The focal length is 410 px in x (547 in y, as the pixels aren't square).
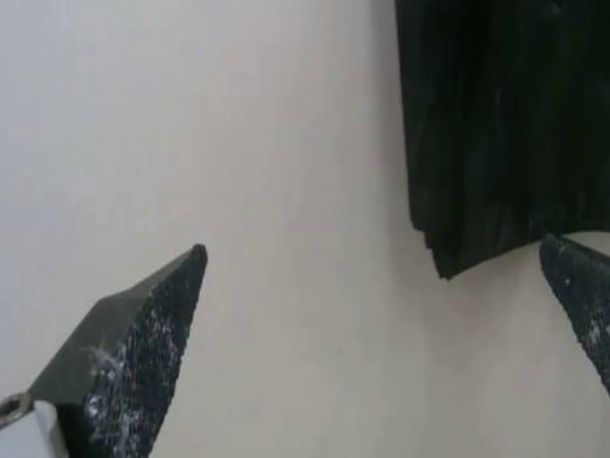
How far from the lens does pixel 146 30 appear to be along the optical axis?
14.98 inches

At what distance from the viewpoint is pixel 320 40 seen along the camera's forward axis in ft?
1.245

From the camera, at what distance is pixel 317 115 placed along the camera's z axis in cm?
39.3

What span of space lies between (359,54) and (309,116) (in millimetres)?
65

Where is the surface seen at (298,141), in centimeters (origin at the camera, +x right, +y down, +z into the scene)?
(-0.5, -6.4, 39.7)

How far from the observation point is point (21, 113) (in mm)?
394

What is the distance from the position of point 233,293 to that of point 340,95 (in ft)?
0.607

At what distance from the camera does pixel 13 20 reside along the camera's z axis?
38.0cm

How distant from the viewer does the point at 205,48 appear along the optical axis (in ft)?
1.255

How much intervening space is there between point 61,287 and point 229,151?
0.196m

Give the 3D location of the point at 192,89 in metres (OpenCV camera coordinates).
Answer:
(-0.104, -0.098, 0.389)

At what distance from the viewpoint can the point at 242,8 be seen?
1.232 feet

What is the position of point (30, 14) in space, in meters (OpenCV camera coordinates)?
(-0.244, -0.144, 0.379)

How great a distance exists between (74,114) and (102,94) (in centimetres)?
3.0

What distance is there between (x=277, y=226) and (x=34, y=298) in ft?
0.805

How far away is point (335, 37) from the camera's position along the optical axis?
1.243ft

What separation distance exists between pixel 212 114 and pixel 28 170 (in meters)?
0.178

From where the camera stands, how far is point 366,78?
38.6cm
